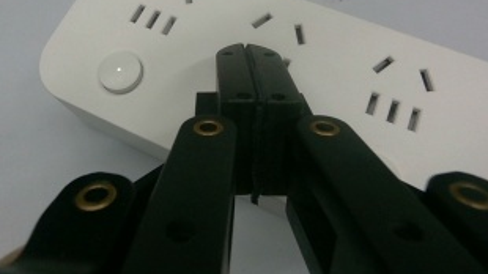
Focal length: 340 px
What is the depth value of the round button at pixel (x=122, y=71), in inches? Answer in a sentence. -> The round button at pixel (x=122, y=71) has a depth from the camera of 4.6 in.
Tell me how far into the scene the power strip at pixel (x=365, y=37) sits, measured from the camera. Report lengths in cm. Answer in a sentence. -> From the lens, the power strip at pixel (x=365, y=37) is about 11.9 cm away.
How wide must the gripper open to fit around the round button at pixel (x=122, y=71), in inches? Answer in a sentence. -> The physical width of the round button at pixel (x=122, y=71) comes out to 0.6 in.
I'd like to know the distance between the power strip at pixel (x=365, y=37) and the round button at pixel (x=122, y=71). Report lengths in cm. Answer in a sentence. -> Measured point to point, the power strip at pixel (x=365, y=37) and the round button at pixel (x=122, y=71) are 8.5 cm apart.
